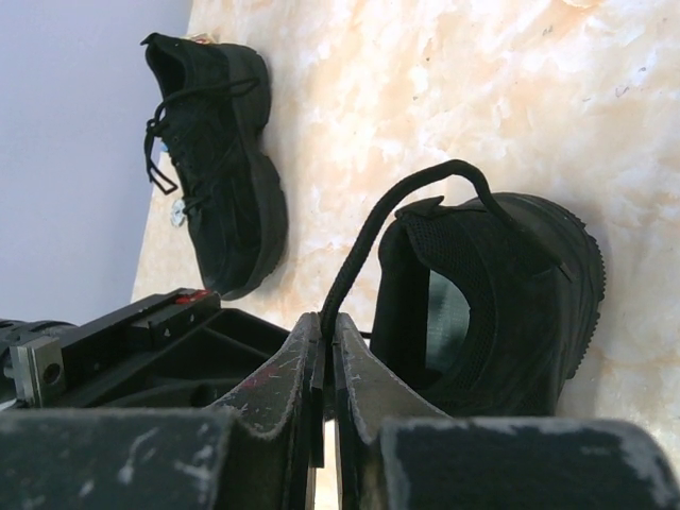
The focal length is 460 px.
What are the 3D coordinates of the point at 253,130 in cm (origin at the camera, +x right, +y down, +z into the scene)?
(-9.0, -13.0, 47.8)

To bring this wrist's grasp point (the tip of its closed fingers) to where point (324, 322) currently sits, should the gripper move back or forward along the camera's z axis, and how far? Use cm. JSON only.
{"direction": "back", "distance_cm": 1.9}

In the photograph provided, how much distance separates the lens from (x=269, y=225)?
0.43 m

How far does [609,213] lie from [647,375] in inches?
3.42

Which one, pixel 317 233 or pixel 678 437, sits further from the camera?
pixel 317 233

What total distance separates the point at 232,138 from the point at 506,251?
31.5 cm

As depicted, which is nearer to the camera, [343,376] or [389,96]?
[343,376]

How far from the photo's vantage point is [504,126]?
11.81 inches

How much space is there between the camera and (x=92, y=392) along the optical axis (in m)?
0.14

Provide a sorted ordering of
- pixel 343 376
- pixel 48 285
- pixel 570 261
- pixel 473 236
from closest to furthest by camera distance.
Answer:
pixel 343 376
pixel 473 236
pixel 570 261
pixel 48 285

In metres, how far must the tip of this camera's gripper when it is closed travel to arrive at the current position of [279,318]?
0.30

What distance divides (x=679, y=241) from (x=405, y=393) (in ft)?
0.71

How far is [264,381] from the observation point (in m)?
0.09

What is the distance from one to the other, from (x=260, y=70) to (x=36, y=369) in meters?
0.42

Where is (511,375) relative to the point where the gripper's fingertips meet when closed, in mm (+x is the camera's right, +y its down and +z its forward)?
(79, 31, 51)

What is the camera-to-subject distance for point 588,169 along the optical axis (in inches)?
10.26

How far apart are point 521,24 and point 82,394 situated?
0.32 m

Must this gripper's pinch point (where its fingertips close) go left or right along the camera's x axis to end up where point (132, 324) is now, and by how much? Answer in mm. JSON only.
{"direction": "left", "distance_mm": 75}

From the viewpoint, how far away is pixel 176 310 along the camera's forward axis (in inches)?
7.35

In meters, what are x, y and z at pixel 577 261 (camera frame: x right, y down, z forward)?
(0.117, 0.003, 0.226)

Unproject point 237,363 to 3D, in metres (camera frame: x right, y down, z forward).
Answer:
(-0.042, 0.045, 0.189)

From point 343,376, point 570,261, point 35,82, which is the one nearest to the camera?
point 343,376

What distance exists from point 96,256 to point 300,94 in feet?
1.48

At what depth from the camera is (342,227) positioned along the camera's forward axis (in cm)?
39.4

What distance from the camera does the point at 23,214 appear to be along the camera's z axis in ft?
2.07

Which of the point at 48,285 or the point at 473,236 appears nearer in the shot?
the point at 473,236

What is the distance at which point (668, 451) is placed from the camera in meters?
0.22
